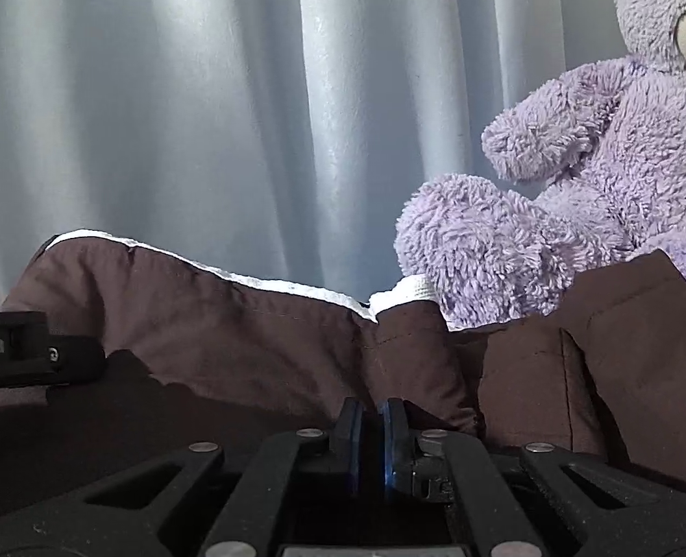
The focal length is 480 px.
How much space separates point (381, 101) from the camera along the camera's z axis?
16.77 inches

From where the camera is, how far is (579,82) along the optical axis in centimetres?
31.1

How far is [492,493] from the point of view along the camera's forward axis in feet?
0.223

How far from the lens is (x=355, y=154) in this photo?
449mm

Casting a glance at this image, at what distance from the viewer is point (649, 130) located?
26.7cm

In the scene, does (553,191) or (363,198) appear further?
(363,198)

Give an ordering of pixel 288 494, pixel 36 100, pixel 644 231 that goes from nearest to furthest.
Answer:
1. pixel 288 494
2. pixel 644 231
3. pixel 36 100

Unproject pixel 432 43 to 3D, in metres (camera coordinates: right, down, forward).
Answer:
(0.079, -0.219, 0.402)

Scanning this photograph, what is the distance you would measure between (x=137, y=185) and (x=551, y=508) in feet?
1.505

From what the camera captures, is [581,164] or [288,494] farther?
[581,164]

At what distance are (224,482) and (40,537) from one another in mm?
37

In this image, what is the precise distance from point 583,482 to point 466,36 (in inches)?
16.94

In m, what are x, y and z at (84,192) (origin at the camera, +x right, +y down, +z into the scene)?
(-0.261, -0.089, 0.429)

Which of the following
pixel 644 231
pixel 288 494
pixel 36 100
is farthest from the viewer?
pixel 36 100

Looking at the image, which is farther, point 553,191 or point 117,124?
point 117,124

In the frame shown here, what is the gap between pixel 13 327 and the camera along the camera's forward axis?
0.474 ft

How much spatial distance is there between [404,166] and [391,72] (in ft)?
0.312

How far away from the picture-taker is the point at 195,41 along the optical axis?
0.385 m

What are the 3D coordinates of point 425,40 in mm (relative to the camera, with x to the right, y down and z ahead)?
(72, -221, 401)

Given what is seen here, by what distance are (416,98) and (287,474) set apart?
16.28 inches

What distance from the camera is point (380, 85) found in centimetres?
41.9

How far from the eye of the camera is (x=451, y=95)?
0.427 meters

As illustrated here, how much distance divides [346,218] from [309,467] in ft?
1.324
